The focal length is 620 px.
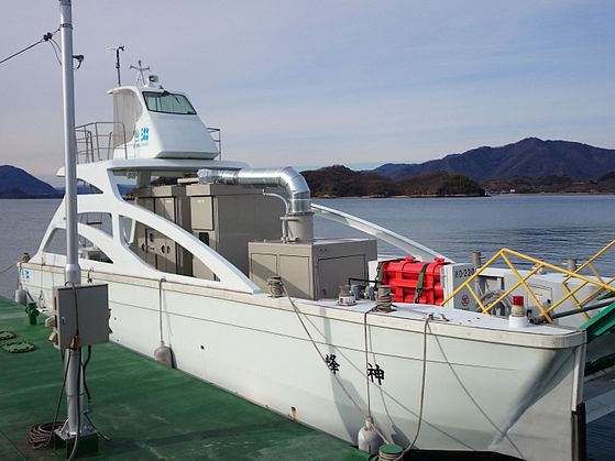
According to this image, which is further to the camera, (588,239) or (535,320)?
(588,239)

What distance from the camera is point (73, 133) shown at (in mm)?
5979

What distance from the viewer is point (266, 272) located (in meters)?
9.04

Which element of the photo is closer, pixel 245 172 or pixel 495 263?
pixel 245 172

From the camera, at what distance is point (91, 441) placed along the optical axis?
6.26 metres

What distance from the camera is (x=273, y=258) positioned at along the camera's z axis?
893 centimetres

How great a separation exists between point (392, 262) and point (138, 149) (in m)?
5.54

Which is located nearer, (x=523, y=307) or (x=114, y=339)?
(x=523, y=307)

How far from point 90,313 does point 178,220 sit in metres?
5.19

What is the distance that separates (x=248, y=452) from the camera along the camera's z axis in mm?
6407

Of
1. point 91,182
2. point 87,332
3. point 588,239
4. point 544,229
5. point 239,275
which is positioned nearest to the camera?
point 87,332

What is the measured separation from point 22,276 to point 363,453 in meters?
12.1

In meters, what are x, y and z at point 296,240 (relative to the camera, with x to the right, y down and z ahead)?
(-0.16, 0.14, 9.02)

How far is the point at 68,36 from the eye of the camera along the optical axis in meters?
5.85

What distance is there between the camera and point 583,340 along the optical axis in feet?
19.0

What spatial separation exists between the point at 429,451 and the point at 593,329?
7.38ft

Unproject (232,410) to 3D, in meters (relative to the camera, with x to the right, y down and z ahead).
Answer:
(-0.92, 2.22, 7.62)

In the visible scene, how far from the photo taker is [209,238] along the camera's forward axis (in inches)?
409

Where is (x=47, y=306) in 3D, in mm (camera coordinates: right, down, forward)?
(-5894, 1724, 14126)

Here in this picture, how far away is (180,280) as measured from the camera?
9.52m

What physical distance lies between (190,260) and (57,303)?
204 inches

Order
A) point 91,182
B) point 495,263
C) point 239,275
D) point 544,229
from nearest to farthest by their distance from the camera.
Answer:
1. point 239,275
2. point 91,182
3. point 495,263
4. point 544,229

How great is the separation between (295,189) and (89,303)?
3.90 meters
